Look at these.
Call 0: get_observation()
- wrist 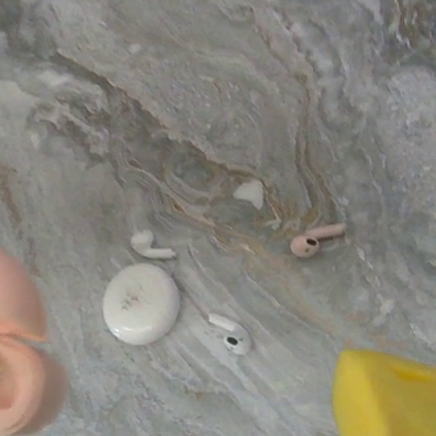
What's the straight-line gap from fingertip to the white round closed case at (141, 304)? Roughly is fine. 22 centimeters.
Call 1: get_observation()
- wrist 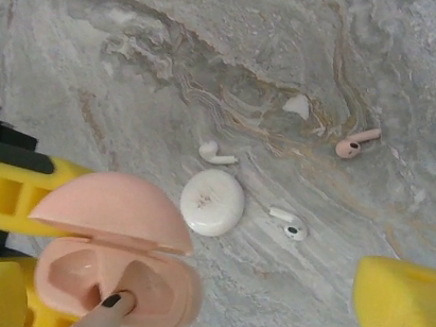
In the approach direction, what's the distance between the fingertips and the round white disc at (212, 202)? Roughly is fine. 18 centimeters.
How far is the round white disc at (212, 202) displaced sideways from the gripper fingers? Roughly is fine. Right: 2 centimeters.
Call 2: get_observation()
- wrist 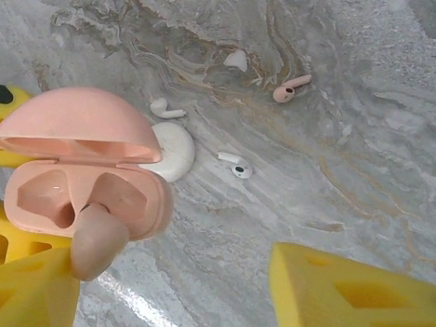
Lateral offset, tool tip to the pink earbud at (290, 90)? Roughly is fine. Right: 9 centimeters.
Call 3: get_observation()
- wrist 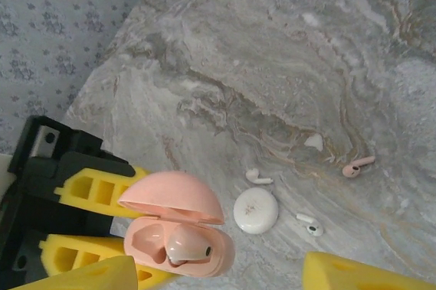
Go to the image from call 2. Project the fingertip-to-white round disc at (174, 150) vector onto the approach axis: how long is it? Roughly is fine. 18 centimeters.
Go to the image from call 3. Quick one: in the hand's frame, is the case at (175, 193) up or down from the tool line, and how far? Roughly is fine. Up: 1 centimeter.
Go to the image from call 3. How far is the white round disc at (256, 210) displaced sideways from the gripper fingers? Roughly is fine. Right: 4 centimeters.
